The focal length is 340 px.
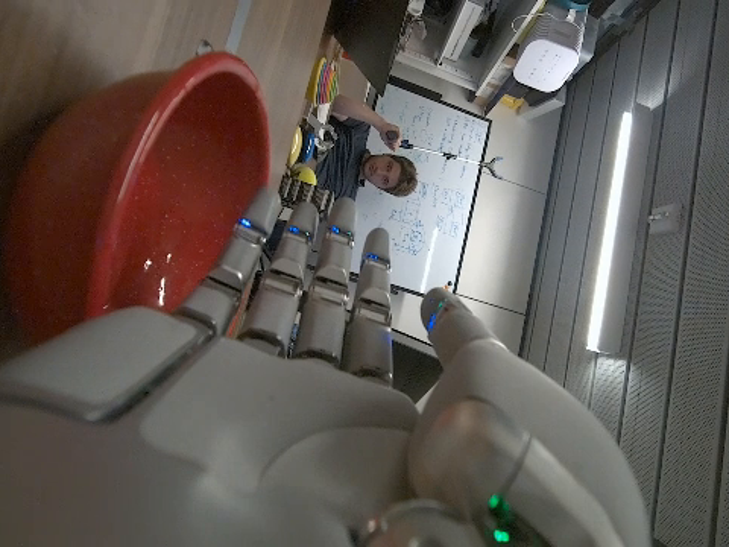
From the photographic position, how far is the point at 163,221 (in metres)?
0.213

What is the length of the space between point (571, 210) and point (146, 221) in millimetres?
2518

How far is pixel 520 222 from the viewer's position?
2.418 m

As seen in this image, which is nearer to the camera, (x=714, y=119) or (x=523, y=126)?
(x=714, y=119)

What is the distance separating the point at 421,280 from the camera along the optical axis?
204.9 centimetres

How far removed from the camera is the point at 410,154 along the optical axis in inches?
83.34

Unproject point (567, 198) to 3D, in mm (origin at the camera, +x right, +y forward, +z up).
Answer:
(1394, 2249, 474)

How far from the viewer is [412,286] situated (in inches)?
80.21

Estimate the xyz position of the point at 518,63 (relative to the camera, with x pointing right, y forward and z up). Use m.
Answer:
(0.859, 1.849, 1.076)

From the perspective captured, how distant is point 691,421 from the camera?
47.56 inches

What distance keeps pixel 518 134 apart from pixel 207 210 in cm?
272.0

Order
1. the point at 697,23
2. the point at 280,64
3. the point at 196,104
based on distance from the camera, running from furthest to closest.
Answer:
the point at 697,23 → the point at 280,64 → the point at 196,104

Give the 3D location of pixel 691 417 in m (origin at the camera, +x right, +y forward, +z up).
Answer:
(1.252, 1.212, -0.507)

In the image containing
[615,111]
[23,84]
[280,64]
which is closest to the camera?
[23,84]

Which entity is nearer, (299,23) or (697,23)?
(299,23)

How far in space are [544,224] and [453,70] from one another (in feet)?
3.894

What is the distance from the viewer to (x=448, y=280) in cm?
207.4

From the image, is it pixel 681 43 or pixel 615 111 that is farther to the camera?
pixel 615 111

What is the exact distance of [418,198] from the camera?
2098 mm

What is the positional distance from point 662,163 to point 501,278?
3.468 feet

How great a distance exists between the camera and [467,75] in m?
2.257

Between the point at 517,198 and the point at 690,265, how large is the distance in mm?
1201

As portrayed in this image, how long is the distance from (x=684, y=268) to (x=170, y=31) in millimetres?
1908
